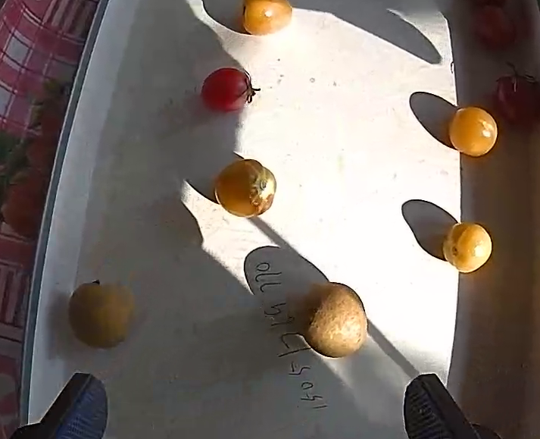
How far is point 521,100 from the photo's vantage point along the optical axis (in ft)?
0.625

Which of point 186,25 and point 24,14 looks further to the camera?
point 186,25

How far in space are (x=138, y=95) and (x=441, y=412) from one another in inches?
7.43

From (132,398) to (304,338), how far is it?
0.078m

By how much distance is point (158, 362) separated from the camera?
18.5cm

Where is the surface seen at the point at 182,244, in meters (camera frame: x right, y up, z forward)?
(-0.037, -0.010, 0.196)

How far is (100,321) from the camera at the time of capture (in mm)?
169

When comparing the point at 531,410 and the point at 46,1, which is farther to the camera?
the point at 46,1

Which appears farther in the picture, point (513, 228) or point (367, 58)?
point (367, 58)

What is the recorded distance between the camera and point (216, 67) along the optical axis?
21.5 cm

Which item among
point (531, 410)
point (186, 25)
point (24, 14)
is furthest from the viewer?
point (186, 25)

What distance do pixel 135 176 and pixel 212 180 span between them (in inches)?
1.41

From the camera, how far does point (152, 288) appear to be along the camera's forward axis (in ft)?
0.630

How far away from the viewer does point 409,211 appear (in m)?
0.195

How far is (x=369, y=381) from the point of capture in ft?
0.589

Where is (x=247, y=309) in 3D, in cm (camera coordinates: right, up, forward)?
(-0.9, -3.7, 18.8)

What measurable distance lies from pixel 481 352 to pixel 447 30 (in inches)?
6.26

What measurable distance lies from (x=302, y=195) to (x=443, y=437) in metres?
0.127

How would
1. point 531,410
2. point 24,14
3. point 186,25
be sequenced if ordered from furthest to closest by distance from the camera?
1. point 186,25
2. point 24,14
3. point 531,410

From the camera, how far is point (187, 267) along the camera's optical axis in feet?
0.634

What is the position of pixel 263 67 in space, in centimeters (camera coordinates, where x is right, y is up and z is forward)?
(-0.3, 7.2, 21.4)

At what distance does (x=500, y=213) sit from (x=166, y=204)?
14.9cm

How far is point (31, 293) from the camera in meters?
0.161
